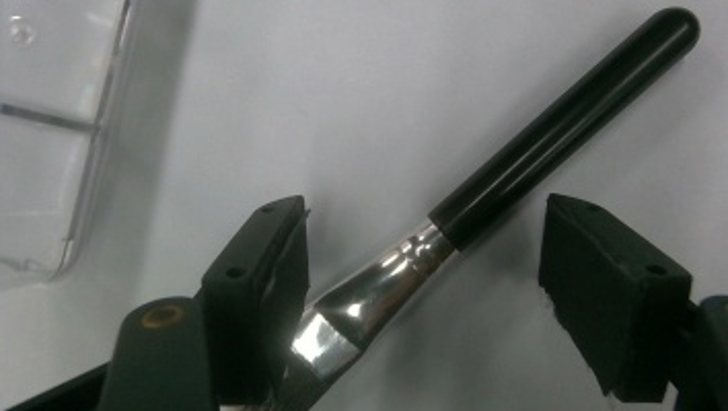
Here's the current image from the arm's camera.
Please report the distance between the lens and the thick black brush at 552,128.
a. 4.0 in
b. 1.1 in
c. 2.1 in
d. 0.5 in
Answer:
a
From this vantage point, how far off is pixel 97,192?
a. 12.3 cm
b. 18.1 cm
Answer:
a
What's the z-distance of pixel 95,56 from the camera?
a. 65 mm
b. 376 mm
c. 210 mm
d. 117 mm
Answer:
d
